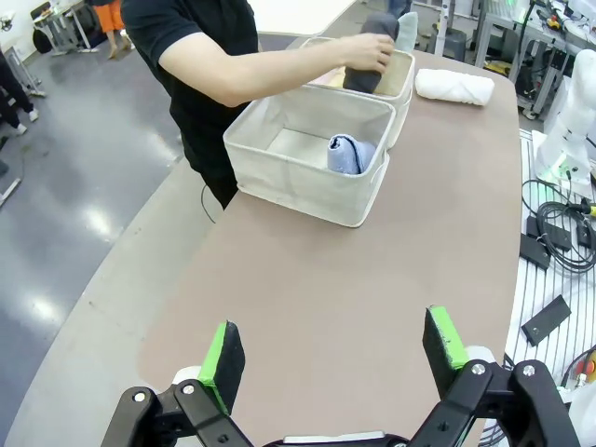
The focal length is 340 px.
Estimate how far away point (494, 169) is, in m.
0.688
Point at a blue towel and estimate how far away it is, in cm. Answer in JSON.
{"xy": [348, 155], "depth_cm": 50.9}
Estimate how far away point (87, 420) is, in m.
1.201
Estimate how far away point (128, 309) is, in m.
1.508
